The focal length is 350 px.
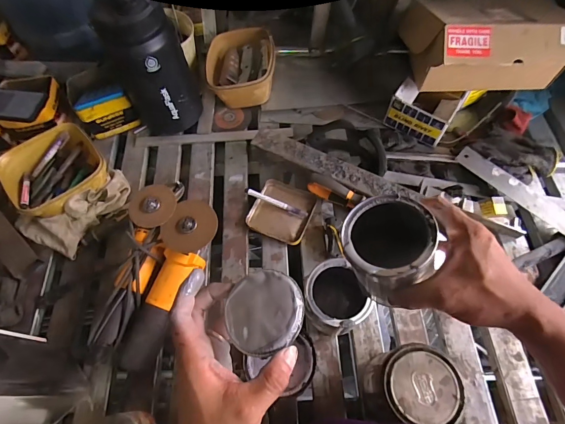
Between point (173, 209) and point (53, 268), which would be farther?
point (53, 268)

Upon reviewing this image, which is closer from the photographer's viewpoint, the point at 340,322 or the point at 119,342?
the point at 340,322

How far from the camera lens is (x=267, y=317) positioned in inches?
13.31

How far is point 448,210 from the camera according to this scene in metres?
0.376

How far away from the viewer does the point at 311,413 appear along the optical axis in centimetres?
54.3

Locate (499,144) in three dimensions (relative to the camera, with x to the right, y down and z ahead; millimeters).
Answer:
(450, -141, 717)

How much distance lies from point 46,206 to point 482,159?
83.3 cm

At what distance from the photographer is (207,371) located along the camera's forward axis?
31.2 centimetres

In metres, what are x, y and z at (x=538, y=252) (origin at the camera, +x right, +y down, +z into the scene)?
(0.475, 0.075, 0.641)

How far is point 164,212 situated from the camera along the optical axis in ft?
1.981

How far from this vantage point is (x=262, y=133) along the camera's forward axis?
730 mm

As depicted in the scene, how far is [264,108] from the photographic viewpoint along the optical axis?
81.6 centimetres

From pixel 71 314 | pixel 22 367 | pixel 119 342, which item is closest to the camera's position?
pixel 22 367

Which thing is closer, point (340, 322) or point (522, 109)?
point (340, 322)

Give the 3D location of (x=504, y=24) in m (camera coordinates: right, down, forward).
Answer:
(0.375, -0.317, 0.585)

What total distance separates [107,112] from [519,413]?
924 millimetres

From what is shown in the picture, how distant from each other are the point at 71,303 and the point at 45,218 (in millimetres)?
163

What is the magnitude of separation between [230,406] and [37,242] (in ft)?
1.843

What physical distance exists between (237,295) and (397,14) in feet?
2.207

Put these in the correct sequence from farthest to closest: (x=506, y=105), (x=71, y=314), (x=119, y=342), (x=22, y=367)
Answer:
(x=506, y=105) → (x=71, y=314) → (x=119, y=342) → (x=22, y=367)

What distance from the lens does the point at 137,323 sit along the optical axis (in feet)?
1.877

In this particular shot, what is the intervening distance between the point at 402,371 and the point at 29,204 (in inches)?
26.82

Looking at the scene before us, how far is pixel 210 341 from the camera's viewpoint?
14.13 inches
